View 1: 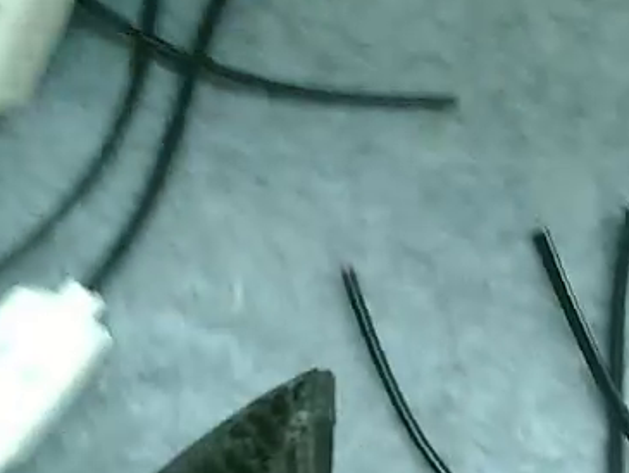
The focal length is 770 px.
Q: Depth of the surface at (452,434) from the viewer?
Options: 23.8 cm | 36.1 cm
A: 23.8 cm
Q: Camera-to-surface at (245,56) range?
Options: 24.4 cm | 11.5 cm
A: 24.4 cm
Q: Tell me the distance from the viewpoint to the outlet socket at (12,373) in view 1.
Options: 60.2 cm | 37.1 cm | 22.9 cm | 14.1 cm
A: 22.9 cm
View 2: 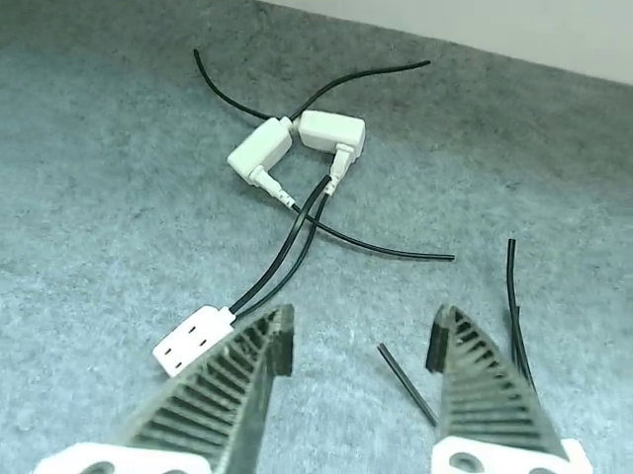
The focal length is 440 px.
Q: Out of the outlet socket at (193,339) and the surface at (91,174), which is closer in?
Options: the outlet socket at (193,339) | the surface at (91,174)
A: the outlet socket at (193,339)
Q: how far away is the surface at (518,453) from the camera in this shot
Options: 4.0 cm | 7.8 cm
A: 7.8 cm
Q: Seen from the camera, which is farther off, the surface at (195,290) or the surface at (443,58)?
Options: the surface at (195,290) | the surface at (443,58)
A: the surface at (443,58)
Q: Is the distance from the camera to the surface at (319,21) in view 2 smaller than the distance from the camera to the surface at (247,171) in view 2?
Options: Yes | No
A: No
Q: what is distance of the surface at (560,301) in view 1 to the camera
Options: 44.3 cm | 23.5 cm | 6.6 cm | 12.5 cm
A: 23.5 cm
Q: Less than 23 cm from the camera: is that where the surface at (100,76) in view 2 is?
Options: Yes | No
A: No
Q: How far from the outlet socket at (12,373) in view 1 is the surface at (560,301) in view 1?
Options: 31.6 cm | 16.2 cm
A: 16.2 cm
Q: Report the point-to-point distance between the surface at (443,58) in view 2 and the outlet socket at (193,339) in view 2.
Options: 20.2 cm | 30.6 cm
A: 30.6 cm
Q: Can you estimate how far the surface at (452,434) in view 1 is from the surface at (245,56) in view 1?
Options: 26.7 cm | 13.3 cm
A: 13.3 cm
